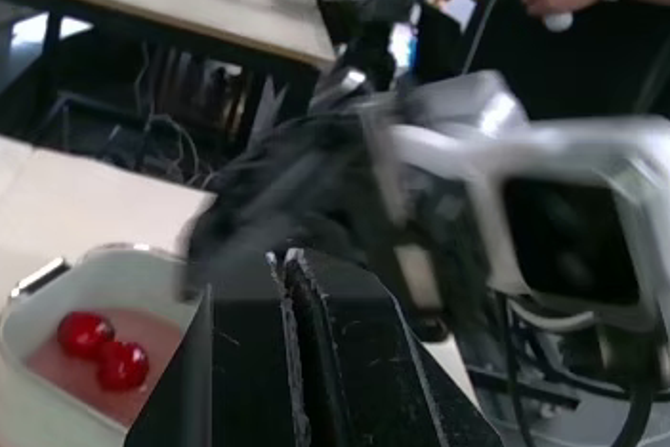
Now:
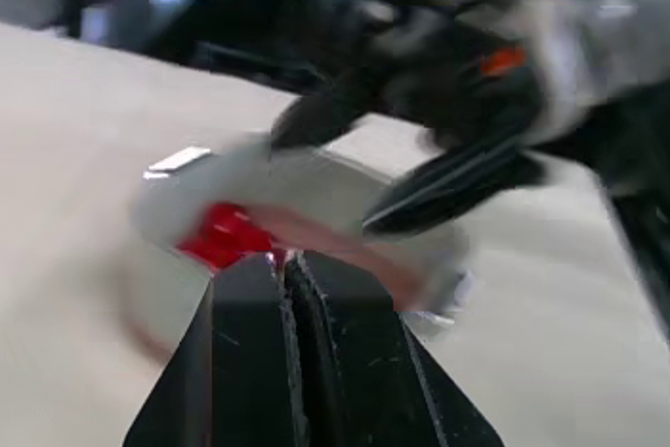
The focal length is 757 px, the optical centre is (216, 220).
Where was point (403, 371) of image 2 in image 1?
on the gripper
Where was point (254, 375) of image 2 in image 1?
on the gripper
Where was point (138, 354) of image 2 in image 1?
out of view
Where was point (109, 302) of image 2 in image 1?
out of view
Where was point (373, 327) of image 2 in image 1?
on the gripper
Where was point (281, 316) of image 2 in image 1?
on the gripper
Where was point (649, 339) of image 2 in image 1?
hidden
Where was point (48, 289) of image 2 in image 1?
out of view
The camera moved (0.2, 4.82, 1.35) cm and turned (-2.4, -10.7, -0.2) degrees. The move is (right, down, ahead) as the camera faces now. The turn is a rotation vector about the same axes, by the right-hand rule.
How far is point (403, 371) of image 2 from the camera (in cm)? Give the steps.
Same point in image 1: it moves with the camera, so can't triangulate
Estimated depth: about 6.8 cm
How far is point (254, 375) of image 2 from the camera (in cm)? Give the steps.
Same point in image 1: it moves with the camera, so can't triangulate
Estimated depth: about 6.7 cm
